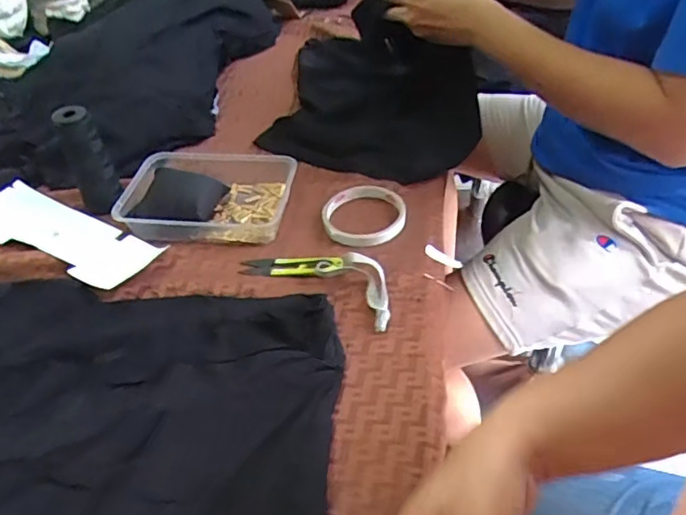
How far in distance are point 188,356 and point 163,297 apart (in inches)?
3.45

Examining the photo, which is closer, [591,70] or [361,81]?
[591,70]

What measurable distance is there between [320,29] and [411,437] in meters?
0.855

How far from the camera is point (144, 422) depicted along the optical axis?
40.3 centimetres

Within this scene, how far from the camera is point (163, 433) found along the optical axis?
0.395 m

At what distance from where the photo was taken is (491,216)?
896mm

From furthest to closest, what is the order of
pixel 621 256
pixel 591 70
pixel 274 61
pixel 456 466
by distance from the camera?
pixel 274 61 → pixel 621 256 → pixel 591 70 → pixel 456 466

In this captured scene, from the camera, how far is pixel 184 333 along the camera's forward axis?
46.6 cm

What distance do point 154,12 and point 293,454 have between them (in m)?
0.652

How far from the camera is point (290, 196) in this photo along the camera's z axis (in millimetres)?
607

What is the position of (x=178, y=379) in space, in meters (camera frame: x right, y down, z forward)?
(-0.129, 0.096, 0.430)

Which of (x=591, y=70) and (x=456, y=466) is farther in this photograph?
(x=591, y=70)

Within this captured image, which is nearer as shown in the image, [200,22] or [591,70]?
[591,70]

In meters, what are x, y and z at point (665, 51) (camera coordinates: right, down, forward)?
(0.314, -0.201, 0.535)

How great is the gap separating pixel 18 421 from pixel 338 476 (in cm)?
24.5

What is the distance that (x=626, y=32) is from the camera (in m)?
0.562

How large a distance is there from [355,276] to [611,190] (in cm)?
37.5

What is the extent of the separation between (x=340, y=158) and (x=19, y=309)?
0.380 meters

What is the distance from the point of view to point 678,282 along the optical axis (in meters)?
0.647

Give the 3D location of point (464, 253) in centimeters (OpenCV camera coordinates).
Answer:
(32.0, -0.9, 143.9)

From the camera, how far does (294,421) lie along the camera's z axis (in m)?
0.391

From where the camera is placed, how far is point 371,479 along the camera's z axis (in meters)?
0.375

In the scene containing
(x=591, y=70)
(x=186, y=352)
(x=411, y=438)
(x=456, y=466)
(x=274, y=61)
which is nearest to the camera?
(x=456, y=466)
